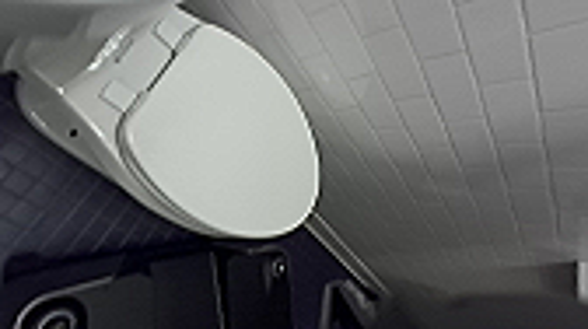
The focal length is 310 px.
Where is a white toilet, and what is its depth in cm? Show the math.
Position in the image: (148, 92)
Edges: (122, 184), (226, 35)
Apparent span = sqrt((226 - 122)^2 + (184 - 35)^2) = 182 px
Real span ≈ 31.5 cm
Distance from the camera = focal length * real span / apparent span = 310 * 31.5 / 182 = 53.7 cm
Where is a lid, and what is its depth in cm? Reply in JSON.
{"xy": [218, 141], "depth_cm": 56.0}
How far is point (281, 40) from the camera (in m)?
0.652
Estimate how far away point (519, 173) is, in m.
0.659
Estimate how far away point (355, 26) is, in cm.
55.6
